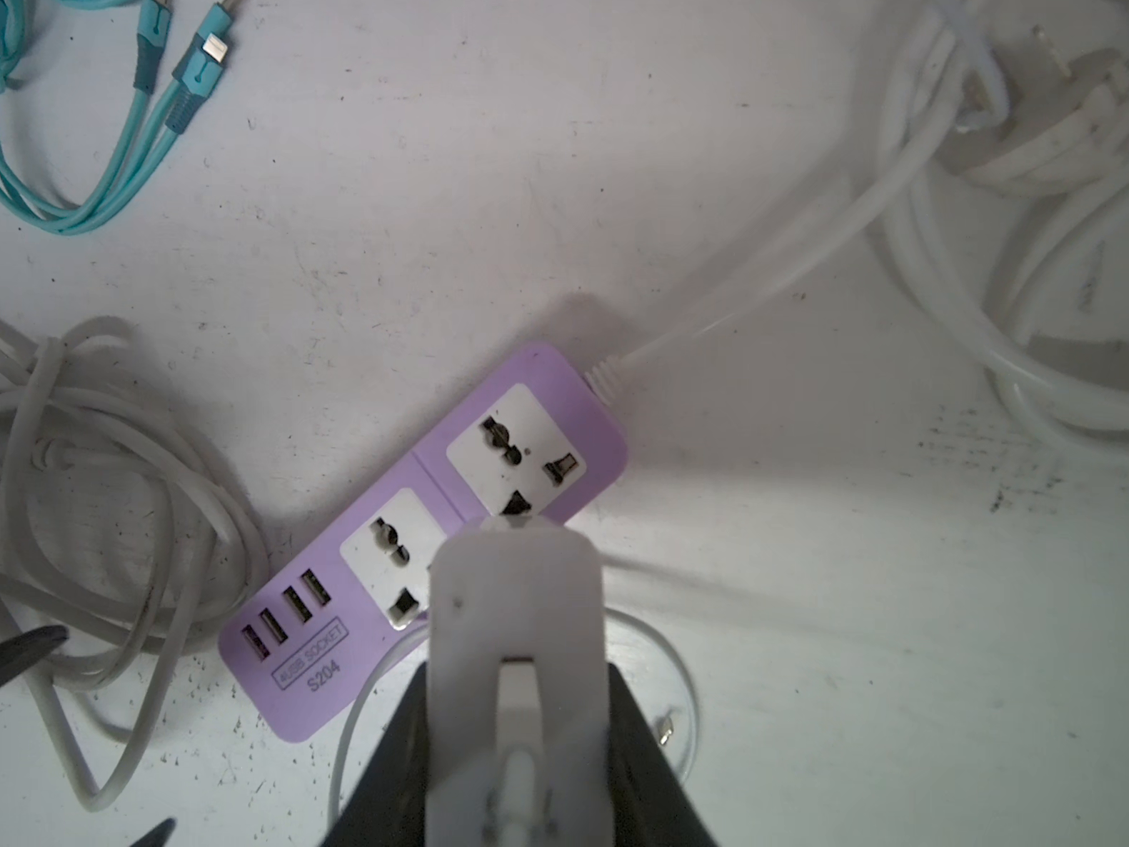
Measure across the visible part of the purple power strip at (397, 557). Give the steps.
Physical size ≈ 15.9 cm
Opposite edges: (243, 689), (592, 393)
Size in pixels = √((592 - 243)² + (689 - 393)²) = 458 px
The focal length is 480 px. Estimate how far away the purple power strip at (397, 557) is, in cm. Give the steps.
Depth = focal length · physical size / size in pixels = 480 · 15.9 / 458 = 16.7 cm
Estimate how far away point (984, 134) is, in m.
0.143
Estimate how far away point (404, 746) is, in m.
0.071
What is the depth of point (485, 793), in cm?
7.3
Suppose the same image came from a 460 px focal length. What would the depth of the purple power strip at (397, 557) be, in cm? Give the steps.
Depth = focal length · physical size / size in pixels = 460 · 15.9 / 458 = 16.0 cm
